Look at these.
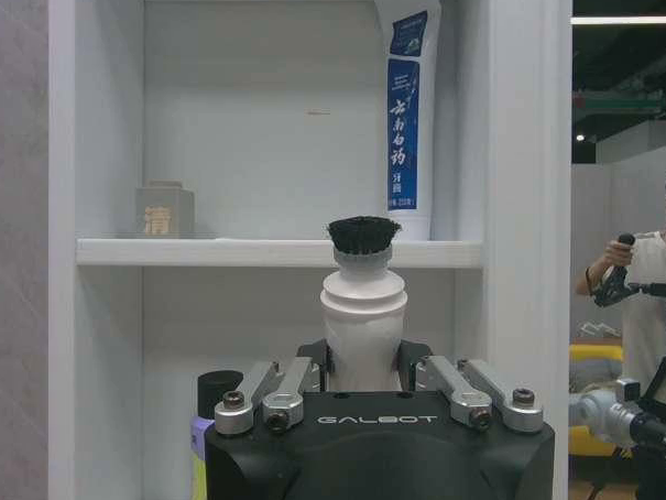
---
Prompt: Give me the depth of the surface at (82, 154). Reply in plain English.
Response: Looks like 29.0 cm.

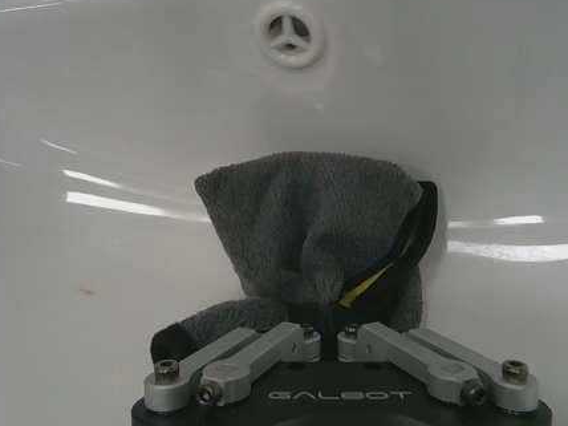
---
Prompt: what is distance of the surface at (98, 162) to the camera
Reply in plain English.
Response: The camera is 28.7 cm from the surface at (98, 162).

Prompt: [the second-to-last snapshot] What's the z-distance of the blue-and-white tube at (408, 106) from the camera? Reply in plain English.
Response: Estimated at 32.9 cm.

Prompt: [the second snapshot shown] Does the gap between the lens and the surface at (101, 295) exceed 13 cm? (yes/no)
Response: yes

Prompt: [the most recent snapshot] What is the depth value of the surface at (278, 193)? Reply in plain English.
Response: Maybe 20.5 cm.

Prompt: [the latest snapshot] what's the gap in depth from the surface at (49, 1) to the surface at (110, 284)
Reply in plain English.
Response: 3.7 cm.

